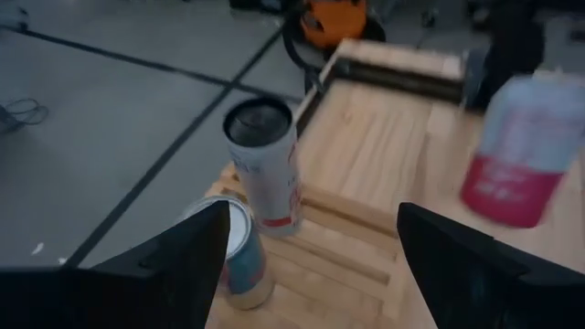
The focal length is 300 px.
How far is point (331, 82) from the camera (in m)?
0.746
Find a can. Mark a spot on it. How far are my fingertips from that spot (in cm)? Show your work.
Where the fingertips would meet: pixel (321, 218), depth ≈ 11.0 cm
Can: pixel (259, 124), depth ≈ 21.9 cm
Ahead = object depth - fingertip depth = 21.9 - 11.0 = 10.9 cm
Right of the fingertips ≈ -3.6 cm
Down from the fingertips ≈ -5.0 cm
Straight-line distance = √(ahead² + right² + down²) = √(10.9² + (-3.6)² + (-5.0)²) = 12.5 cm
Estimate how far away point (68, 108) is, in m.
2.060
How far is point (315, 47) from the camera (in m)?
2.266
